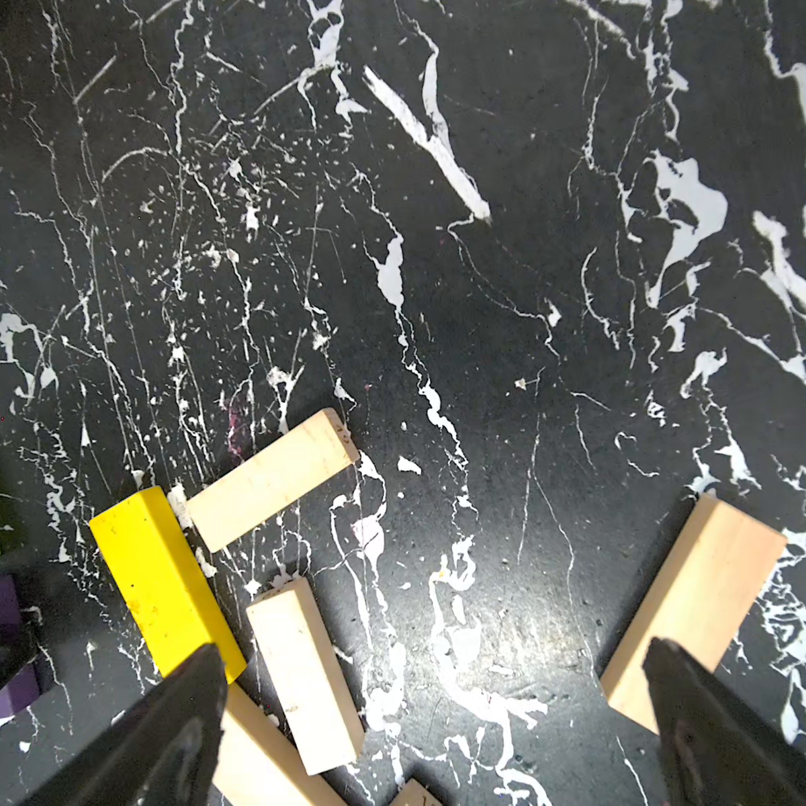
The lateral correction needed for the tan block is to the right.
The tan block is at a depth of 177 mm.
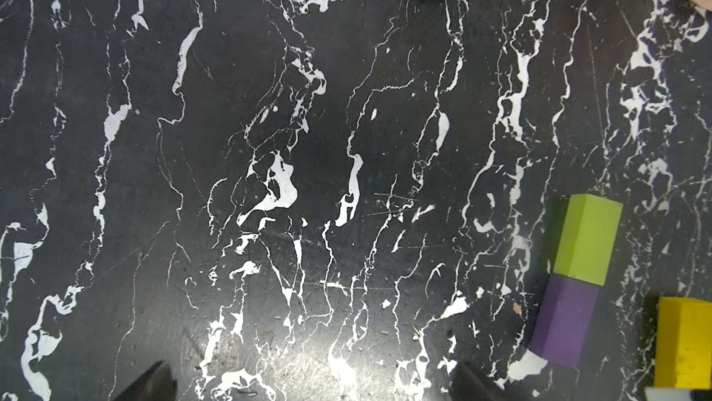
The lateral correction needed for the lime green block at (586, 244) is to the right.
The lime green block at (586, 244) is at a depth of 218 mm.
